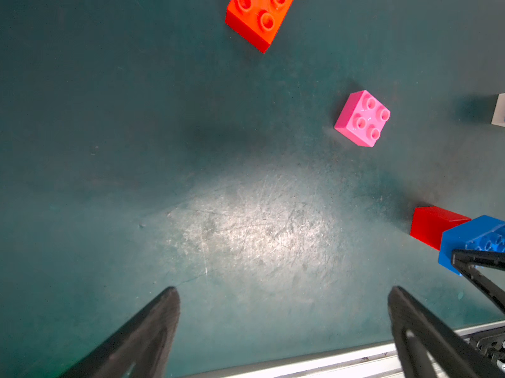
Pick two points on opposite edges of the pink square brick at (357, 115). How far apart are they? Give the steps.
True span ≈ 3.6 cm
Opposite edges: (343, 108), (382, 128)
Apparent span = √((382 − 343)² + (128 − 108)²) = 44 px
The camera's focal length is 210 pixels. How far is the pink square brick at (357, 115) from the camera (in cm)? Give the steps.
Depth = focal length × true span ÷ apparent span = 210 × 3.6 ÷ 44 = 17.2 cm
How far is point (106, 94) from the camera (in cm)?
12.9
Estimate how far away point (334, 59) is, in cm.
16.9
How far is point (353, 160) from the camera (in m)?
0.193
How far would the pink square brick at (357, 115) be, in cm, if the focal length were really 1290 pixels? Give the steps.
Depth = focal length × true span ÷ apparent span = 1290 × 3.6 ÷ 44 = 105.5 cm
